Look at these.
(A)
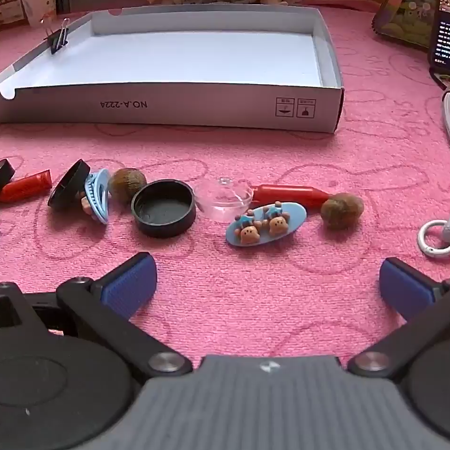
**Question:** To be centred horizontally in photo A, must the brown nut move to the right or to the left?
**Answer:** left

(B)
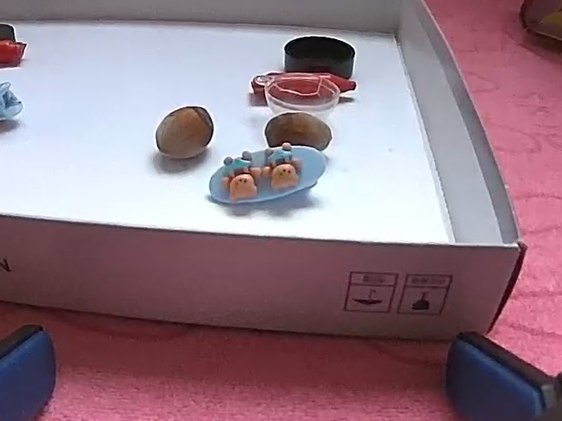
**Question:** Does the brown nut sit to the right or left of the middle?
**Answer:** left

